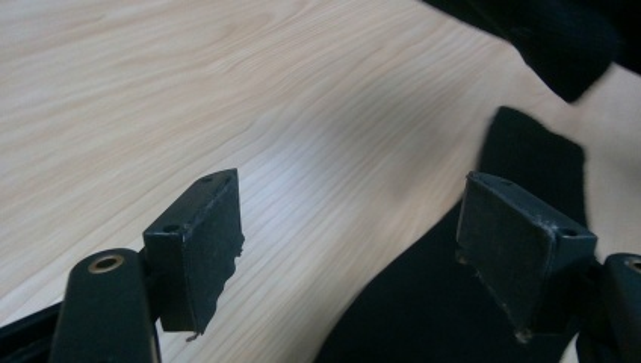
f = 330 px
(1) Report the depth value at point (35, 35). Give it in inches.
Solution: 8.6
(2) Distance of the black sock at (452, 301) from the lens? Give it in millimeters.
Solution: 153
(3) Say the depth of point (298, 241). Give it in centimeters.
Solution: 16.2
